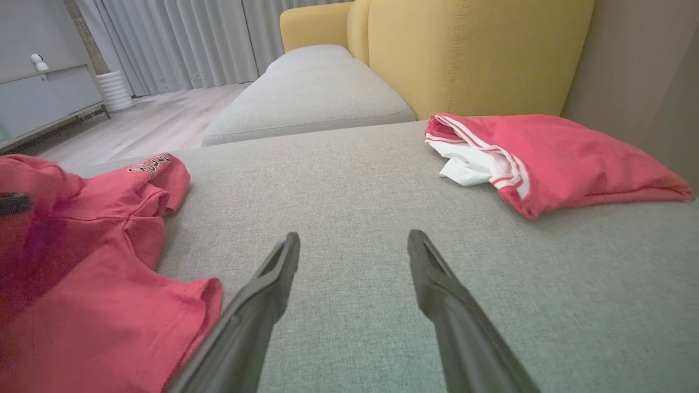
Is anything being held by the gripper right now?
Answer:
No, nothing between its fingers
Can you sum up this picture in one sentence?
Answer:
Two open gripper fingers point over a grey sofa seat with a red garment on the left and a folded red and white one on the right.
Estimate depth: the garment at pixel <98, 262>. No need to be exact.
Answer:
7 inches
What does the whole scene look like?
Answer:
A gripper's two dark fingers reach over a grey cushioned seat with red clothing lying on either side. Yellow sofa backing rises behind it. In the background there are grey curtains, a pale wood-look floor and a low cabinet on the left.
